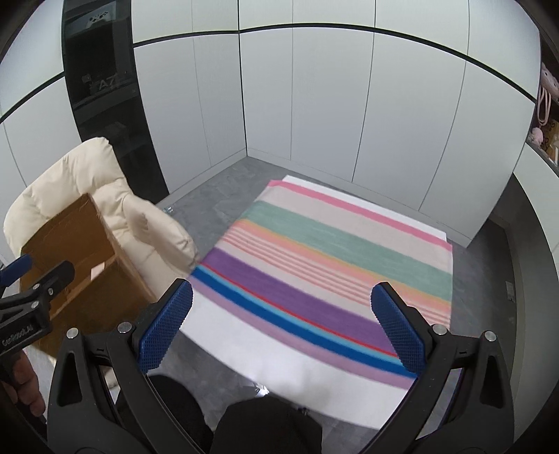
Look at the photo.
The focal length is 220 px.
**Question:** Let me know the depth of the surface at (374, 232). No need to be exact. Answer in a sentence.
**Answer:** The depth is 51 cm.

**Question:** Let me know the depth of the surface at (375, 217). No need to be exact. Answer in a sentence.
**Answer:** The depth is 55 cm.

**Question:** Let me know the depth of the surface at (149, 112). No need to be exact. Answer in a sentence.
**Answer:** The depth is 89 cm.

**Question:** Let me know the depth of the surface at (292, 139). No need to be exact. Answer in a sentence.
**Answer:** The depth is 139 cm.

